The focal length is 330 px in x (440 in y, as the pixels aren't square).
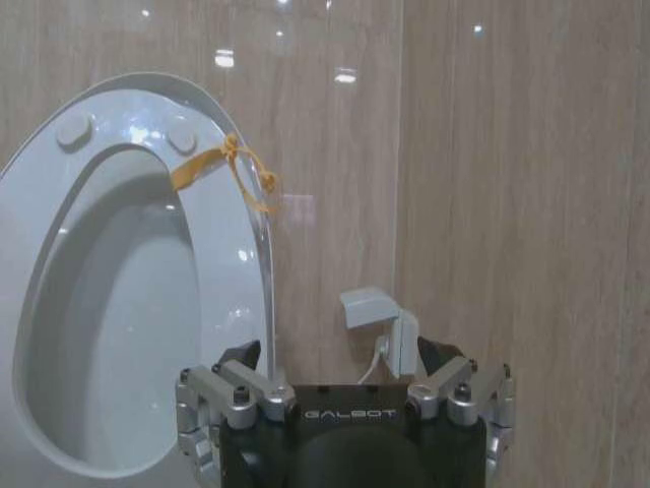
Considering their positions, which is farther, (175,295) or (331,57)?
(331,57)

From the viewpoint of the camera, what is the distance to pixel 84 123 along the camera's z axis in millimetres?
410

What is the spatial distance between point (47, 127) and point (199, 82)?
372 mm

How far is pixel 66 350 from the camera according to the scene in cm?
43.6

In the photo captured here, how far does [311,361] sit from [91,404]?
43.5 centimetres

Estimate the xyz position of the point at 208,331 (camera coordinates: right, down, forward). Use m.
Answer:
(-0.145, 0.076, 0.392)

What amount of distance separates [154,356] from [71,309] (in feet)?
0.379

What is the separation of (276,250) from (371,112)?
0.340m

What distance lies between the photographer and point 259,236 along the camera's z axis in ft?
1.382

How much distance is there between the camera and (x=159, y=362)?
47.1cm

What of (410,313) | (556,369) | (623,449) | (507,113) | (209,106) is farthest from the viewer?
(410,313)

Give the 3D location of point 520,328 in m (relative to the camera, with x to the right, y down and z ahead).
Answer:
(0.226, 0.072, 0.384)

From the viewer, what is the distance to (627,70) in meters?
0.279

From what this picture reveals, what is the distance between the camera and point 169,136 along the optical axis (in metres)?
0.425

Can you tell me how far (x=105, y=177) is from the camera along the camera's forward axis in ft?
1.426

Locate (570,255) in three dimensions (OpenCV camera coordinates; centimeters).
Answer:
(24.0, 0.6, 32.3)

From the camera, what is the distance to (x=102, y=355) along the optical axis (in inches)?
18.19

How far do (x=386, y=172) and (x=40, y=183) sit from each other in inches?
25.38

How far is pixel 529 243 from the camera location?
37.7cm

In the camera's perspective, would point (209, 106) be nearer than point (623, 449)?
No

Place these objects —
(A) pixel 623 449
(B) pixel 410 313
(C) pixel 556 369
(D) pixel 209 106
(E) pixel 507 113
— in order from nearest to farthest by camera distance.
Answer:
(A) pixel 623 449 → (C) pixel 556 369 → (E) pixel 507 113 → (D) pixel 209 106 → (B) pixel 410 313

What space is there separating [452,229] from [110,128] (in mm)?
515

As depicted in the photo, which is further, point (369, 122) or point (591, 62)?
point (369, 122)
